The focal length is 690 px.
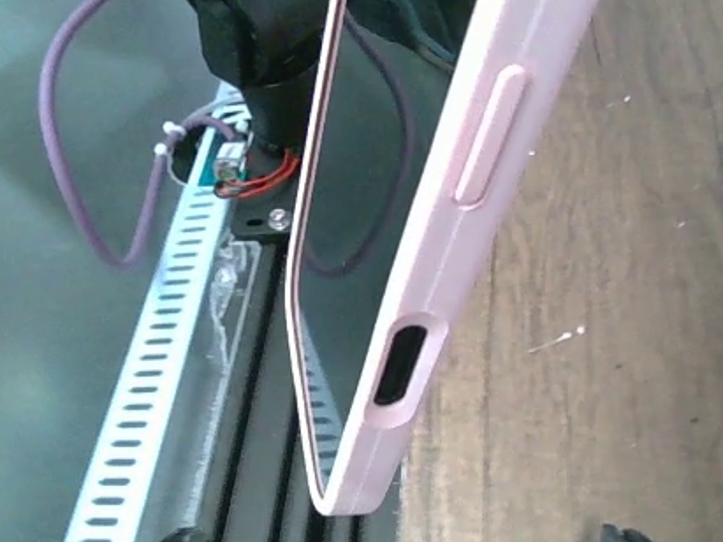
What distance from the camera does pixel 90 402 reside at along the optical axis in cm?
40.0

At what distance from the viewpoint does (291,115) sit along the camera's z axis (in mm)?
457

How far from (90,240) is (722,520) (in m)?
0.41

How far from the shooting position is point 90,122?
0.58 meters

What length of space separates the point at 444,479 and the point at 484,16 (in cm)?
28.3

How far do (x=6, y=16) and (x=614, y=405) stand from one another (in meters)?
0.70

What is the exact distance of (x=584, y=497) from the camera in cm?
30.5

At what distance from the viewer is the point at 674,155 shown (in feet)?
1.38

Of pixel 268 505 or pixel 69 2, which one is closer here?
pixel 268 505

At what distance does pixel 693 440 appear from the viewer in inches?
12.19

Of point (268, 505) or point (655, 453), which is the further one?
point (268, 505)

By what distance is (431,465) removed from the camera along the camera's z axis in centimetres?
33.2

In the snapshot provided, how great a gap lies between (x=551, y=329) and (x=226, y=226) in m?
0.23

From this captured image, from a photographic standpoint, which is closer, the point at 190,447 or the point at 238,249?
the point at 190,447

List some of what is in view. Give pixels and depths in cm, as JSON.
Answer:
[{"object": "phone case", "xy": [444, 192], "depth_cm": 8.3}]

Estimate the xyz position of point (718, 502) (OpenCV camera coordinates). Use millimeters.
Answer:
(159, 103, 290)

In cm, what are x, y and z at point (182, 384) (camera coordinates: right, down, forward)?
(-10.2, 6.5, 39.3)

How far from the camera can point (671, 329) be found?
13.68 inches
